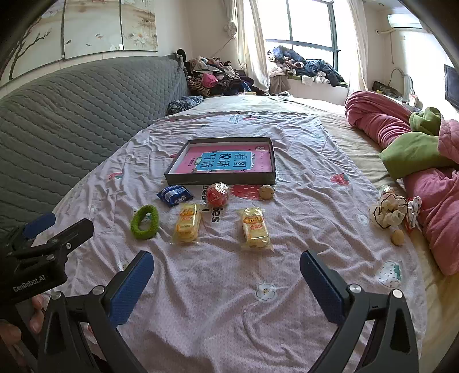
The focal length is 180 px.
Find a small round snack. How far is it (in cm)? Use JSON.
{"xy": [217, 193], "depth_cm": 35.7}
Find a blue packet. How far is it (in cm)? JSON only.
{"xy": [172, 194], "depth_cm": 40.5}
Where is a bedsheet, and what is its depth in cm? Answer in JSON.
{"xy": [200, 315], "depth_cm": 21.0}
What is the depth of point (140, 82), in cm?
93.0
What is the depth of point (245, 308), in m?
0.215
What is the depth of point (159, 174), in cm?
52.9
